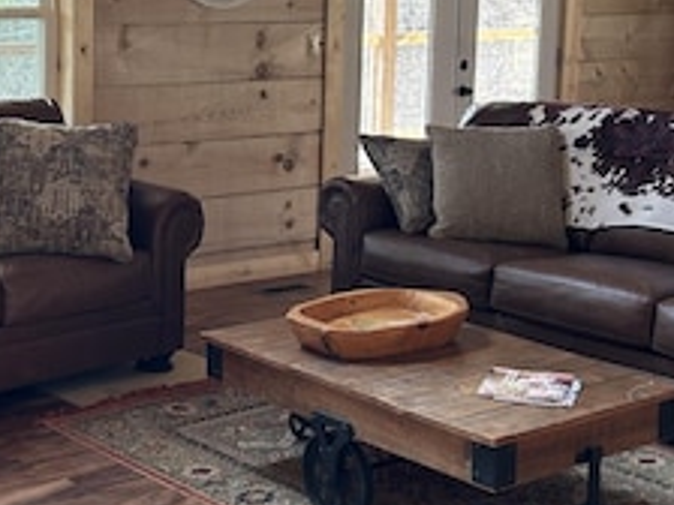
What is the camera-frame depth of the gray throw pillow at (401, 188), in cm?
494.9
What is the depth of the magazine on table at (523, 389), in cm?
335.7
